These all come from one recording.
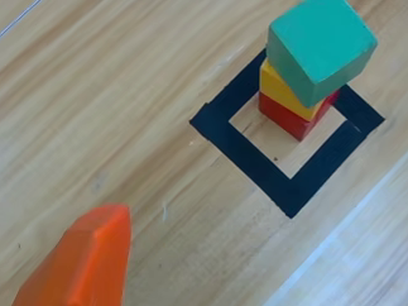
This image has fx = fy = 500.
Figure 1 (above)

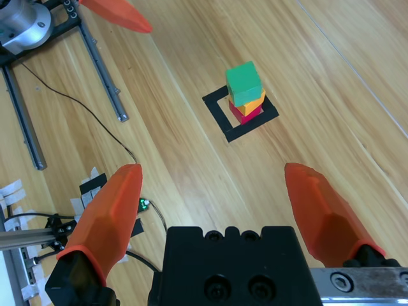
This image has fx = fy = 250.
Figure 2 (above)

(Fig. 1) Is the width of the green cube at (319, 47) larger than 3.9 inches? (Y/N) N
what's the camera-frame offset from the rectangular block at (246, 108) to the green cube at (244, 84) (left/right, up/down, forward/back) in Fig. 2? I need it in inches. left by 0.4, up by 1.0, back by 1.7
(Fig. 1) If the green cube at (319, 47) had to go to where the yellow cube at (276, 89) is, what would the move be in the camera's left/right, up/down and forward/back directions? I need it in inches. left by 0.7, down by 0.4, forward by 2.3
